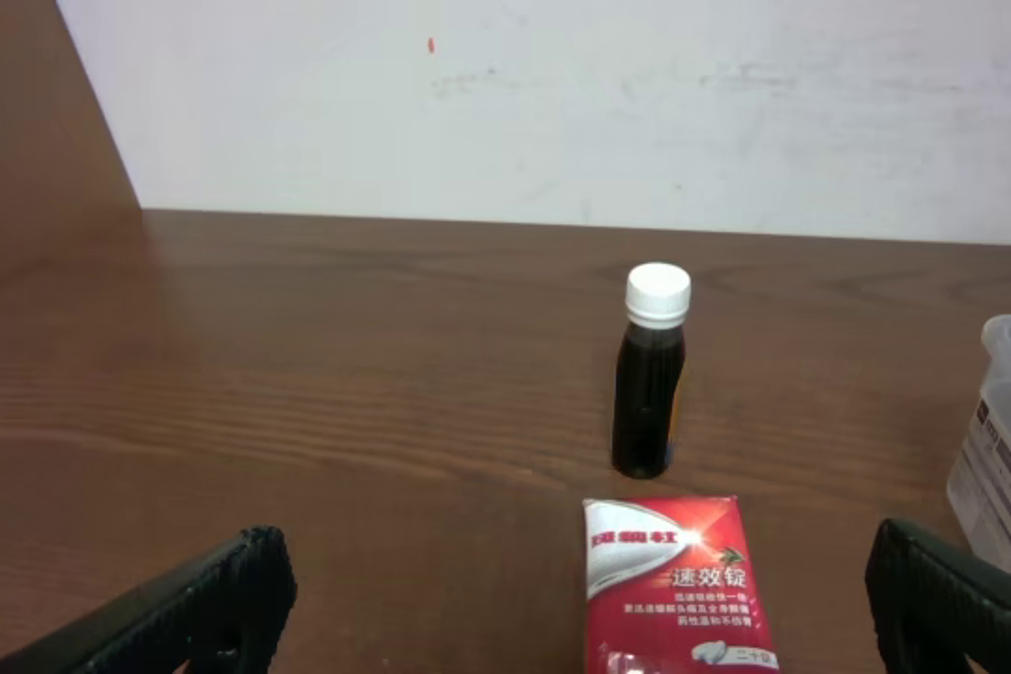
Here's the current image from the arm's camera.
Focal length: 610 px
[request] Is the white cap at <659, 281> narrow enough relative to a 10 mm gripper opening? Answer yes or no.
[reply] No.
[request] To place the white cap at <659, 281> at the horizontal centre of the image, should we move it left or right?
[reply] Left.
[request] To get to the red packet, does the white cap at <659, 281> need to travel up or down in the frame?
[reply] Down.
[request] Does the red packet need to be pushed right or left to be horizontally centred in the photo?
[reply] Left.
